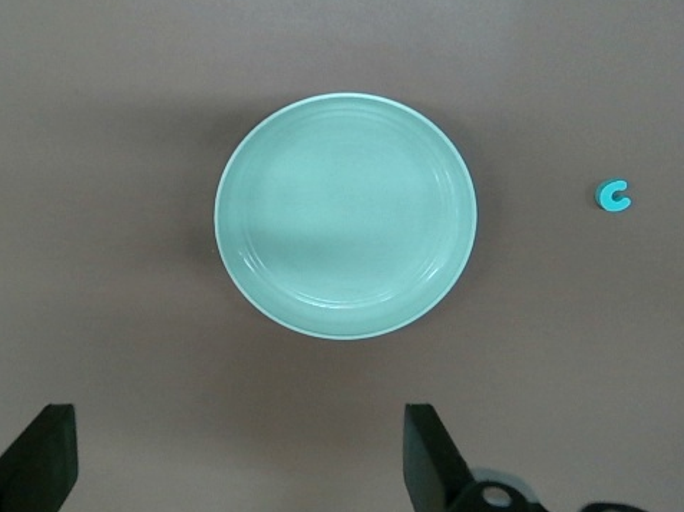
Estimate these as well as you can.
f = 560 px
Query: How far must the end effector travel sideways and vertically to aim directly at the green plate at (347, 200)? Reply in plain English.
Result: About 6.5 cm right and 4.2 cm up.
Query: How much reach is still needed along the approach axis to get level with the green plate at (347, 200)? Reply in plain English.
Result: Around 27.9 cm forward.
